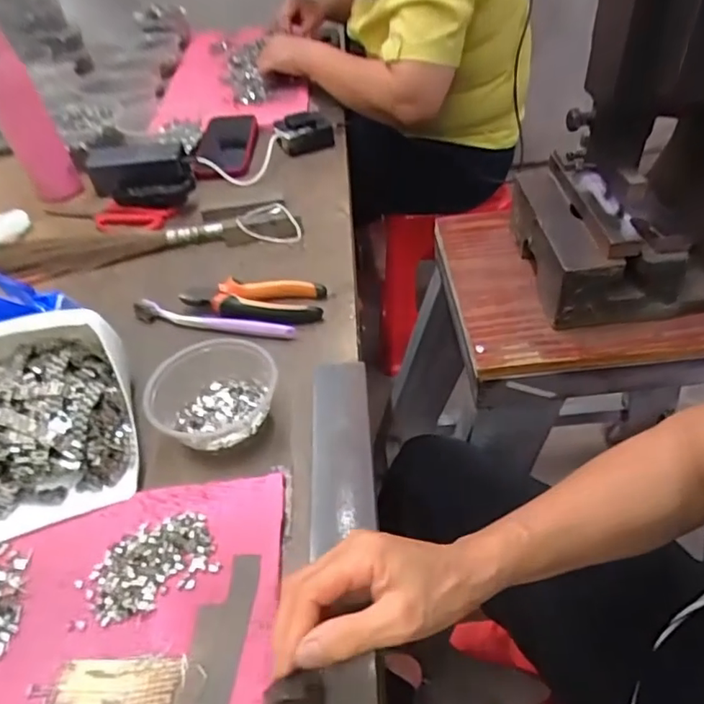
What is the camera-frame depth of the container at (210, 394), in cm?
47.8
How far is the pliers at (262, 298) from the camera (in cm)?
58.9
